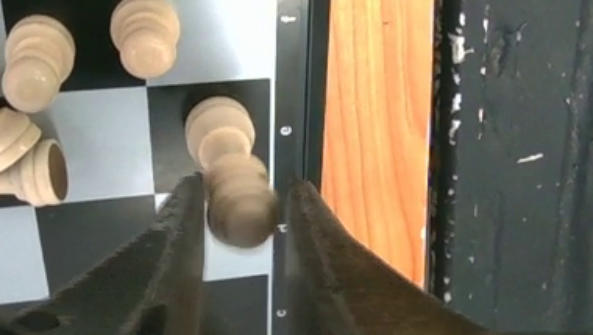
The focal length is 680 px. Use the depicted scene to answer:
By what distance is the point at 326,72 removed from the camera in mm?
177

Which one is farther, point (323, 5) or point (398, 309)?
point (323, 5)

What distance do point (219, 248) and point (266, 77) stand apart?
54 millimetres

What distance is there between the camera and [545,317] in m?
0.267

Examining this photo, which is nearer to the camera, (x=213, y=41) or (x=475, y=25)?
(x=213, y=41)

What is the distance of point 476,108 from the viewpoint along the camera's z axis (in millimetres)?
213

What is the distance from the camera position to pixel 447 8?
7.86 inches

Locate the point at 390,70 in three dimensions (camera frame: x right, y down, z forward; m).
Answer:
(0.027, -0.029, 0.199)

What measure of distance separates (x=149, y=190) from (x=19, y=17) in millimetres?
57

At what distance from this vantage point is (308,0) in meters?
0.165

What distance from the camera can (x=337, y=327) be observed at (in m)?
0.076

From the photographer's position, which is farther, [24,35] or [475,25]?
[475,25]

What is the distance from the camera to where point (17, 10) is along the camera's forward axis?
14.9cm

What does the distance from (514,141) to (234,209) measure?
0.399 feet

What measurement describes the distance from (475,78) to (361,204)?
0.175 ft

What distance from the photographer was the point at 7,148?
0.150 metres

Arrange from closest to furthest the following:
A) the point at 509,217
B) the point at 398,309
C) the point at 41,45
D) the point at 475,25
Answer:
the point at 398,309
the point at 41,45
the point at 475,25
the point at 509,217

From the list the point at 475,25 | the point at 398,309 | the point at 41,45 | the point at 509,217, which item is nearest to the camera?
the point at 398,309

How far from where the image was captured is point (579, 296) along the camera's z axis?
26.4 cm

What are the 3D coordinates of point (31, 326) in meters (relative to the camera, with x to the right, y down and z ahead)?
(-0.028, 0.017, 0.070)

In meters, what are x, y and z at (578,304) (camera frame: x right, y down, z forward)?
(0.106, 0.051, 0.266)

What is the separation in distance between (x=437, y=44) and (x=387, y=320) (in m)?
0.145
